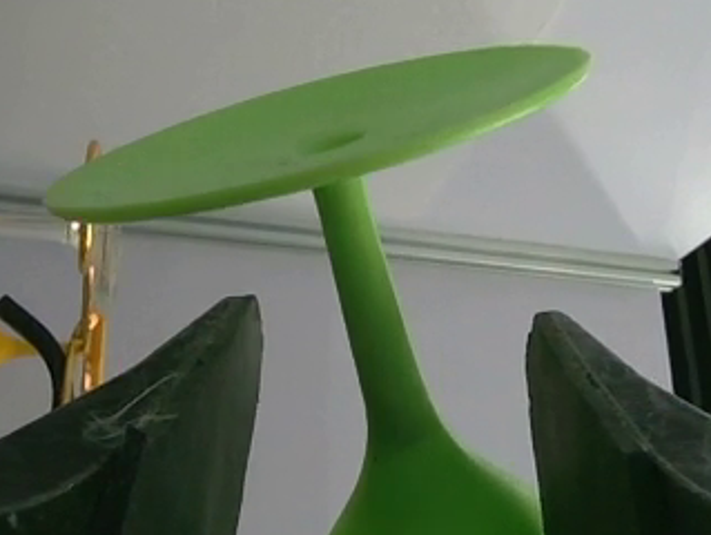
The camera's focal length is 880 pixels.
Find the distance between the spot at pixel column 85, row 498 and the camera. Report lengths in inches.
2.8 inches
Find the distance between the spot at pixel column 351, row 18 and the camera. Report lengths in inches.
26.1 inches
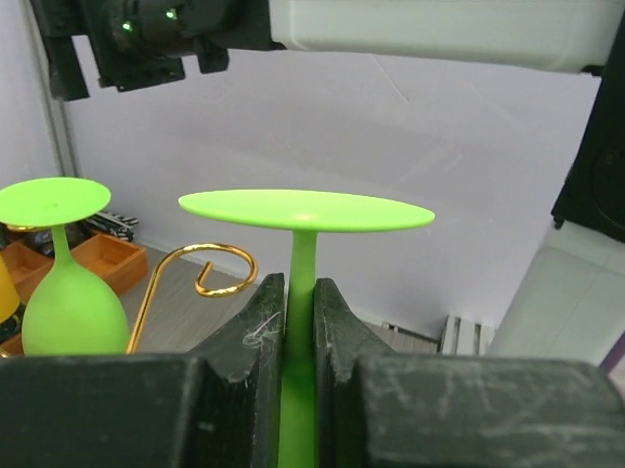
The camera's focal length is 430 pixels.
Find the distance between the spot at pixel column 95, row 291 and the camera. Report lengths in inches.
12.7 inches
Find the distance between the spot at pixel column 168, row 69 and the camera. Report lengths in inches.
16.3 inches
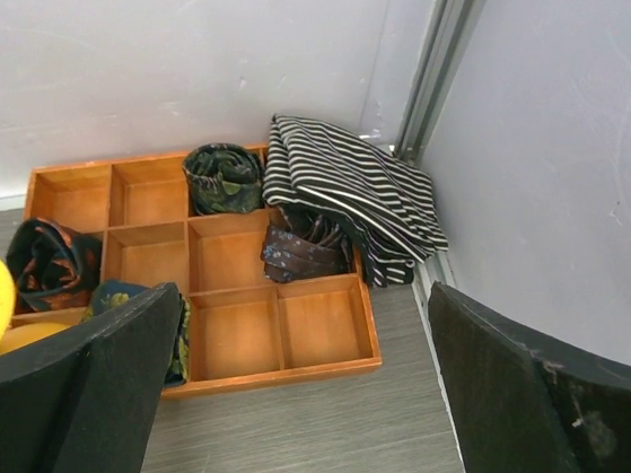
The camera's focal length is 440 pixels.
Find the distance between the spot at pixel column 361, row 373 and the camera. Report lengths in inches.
16.8 inches
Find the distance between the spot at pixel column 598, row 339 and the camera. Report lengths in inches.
11.7 inches
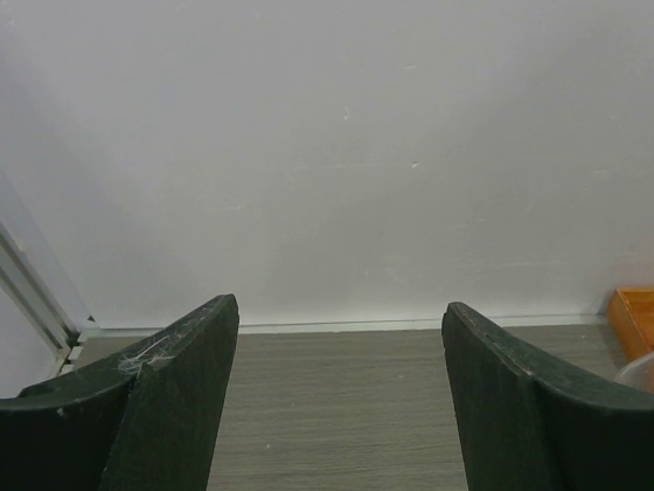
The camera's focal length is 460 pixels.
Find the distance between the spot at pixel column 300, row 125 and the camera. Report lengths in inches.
17.6 inches
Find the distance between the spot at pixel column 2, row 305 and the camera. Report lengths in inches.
22.2 inches
